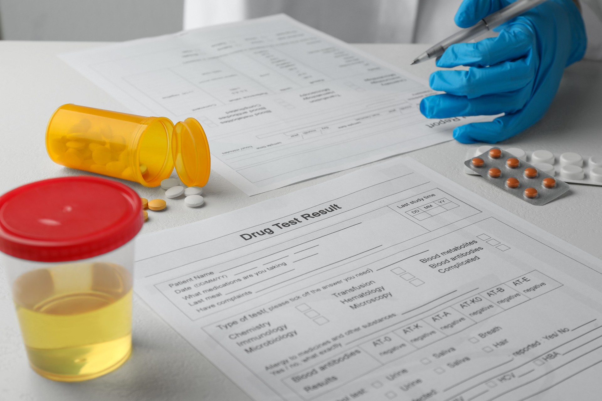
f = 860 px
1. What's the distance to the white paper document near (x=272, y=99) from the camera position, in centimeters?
Roughly 62.7cm.
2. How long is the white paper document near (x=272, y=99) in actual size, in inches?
Roughly 12.2in.
